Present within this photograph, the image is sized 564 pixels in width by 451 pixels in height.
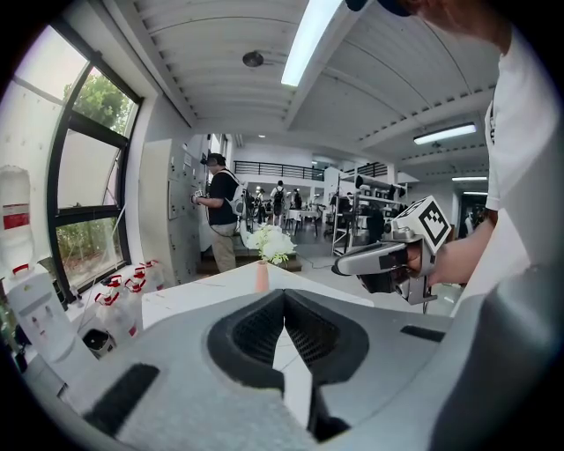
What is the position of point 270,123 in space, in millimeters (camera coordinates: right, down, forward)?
(-209, -2065, 2351)

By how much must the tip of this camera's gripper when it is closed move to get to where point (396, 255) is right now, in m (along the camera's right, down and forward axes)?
(0.156, -0.009, 0.043)

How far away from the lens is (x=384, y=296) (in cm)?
147.0

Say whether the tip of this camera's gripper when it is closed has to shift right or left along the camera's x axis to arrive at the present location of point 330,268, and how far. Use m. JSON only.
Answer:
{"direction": "right", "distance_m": 0.939}

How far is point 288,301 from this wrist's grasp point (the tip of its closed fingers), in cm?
1.5

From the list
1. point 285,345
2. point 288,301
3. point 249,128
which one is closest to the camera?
point 288,301

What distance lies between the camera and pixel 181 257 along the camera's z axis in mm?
1470

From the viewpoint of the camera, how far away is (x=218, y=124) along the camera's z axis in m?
2.217

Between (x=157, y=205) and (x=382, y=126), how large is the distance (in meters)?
3.986

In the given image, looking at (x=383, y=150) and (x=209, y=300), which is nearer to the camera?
(x=209, y=300)

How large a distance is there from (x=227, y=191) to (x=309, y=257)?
2.289 meters

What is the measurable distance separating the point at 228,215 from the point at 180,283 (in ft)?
3.685

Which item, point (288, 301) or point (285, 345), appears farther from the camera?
point (285, 345)

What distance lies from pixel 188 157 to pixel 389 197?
428.2 cm

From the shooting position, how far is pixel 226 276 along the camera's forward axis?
65.3 centimetres

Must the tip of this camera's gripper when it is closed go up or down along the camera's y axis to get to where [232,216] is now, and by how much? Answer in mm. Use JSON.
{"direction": "up", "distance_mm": 139}

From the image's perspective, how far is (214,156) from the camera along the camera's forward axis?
4.448ft

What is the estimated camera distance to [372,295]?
1.533 meters

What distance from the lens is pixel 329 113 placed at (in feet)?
6.420

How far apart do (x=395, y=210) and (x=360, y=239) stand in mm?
1227

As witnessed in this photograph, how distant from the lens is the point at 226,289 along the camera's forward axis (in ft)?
1.781

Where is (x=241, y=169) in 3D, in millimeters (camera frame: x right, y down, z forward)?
(-1580, -2202, 5029)

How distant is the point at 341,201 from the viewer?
3078 millimetres

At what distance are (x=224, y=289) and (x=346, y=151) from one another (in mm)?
3601

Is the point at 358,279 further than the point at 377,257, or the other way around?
the point at 358,279

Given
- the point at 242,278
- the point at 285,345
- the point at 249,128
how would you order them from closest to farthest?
the point at 285,345 < the point at 242,278 < the point at 249,128

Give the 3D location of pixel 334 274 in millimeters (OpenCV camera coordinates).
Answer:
(947, 897, 2193)
